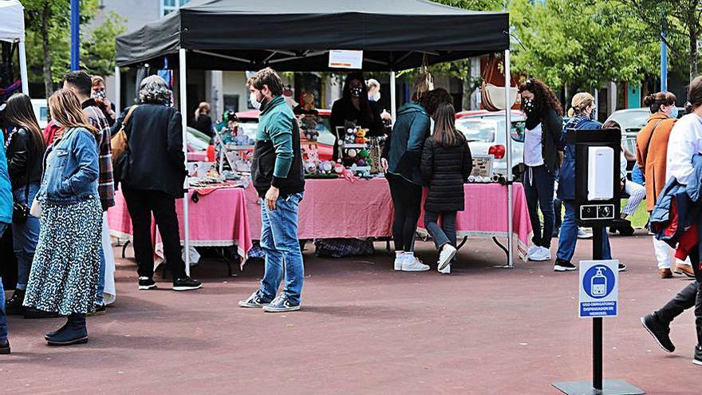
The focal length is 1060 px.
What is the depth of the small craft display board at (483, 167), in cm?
1221.1
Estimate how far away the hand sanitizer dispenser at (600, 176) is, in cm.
611.3
